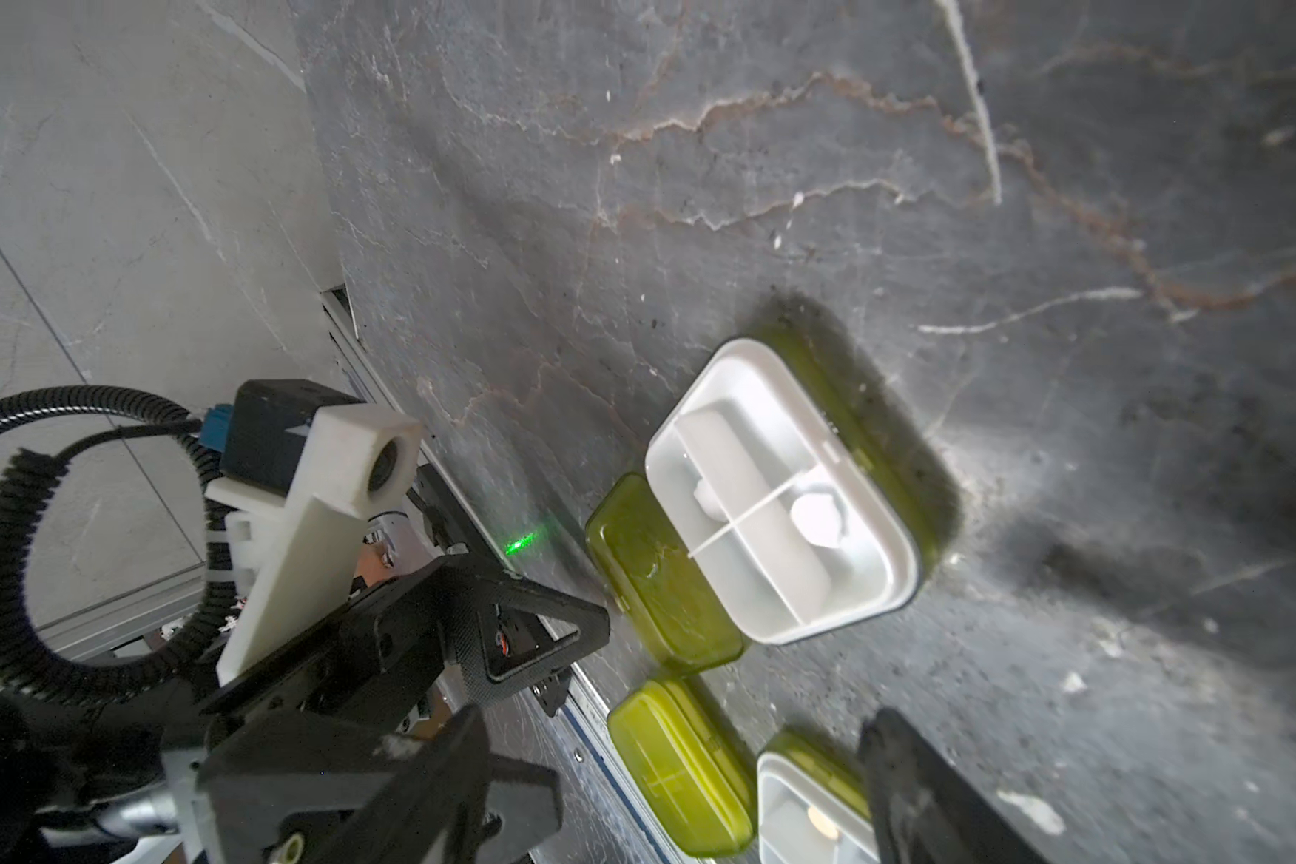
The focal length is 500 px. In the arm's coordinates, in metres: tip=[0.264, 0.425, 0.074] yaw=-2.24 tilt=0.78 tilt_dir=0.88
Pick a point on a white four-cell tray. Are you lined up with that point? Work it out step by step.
White four-cell tray: at (783, 499)
Where the gripper would land if it went straight down: (812, 606)
Offset right in the image ≈ -0.012 m
Offset up in the image ≈ 0.023 m
Image right, in the arm's axes = (cos(yaw), sin(yaw)) = (cos(-2.24), sin(-2.24)) = (-0.620, -0.784)
Image up, in the arm's axes = (-sin(yaw), cos(yaw)) = (0.784, -0.620)
Move = offset right * image right + offset up * image up = -0.012 * (-0.620, -0.784) + 0.023 * (0.784, -0.620) = (0.025, -0.005) m
Goal = tip + move = (0.264, 0.425) + (0.025, -0.005) = (0.289, 0.420) m
Length of the move = sqrt(0.025^2 + (-0.005)^2) = 0.025 m
Lined up (within 0.02 m)? 0.025 >= 0.02, so no
